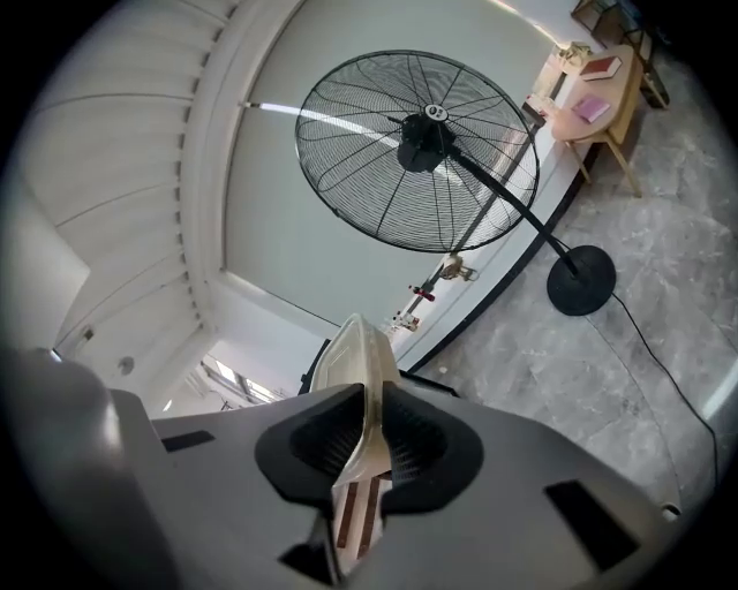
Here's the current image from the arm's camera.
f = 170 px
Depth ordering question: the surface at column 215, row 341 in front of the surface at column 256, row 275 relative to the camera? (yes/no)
No
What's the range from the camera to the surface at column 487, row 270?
3.8 feet
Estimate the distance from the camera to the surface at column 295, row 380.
8.8 feet
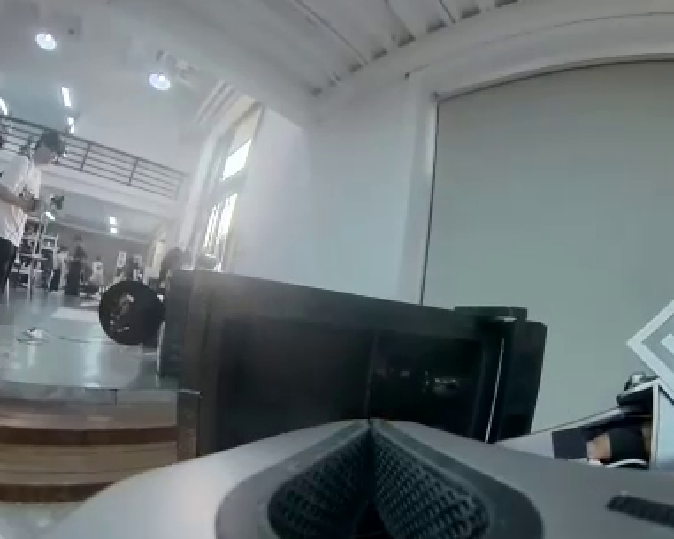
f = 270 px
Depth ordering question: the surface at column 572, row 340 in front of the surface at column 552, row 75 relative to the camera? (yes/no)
Yes
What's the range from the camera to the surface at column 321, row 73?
7.3 feet
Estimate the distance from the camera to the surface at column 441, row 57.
5.2 feet
